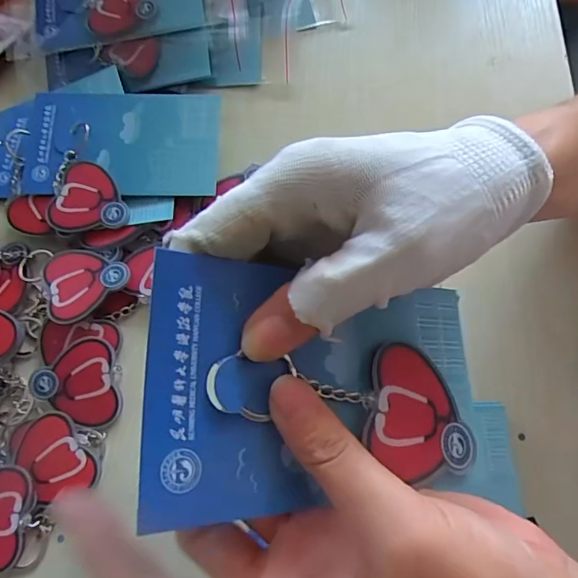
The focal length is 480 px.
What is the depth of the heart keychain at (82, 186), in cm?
32.9
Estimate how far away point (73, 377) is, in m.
0.284
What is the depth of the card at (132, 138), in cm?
34.3
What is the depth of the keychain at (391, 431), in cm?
17.0
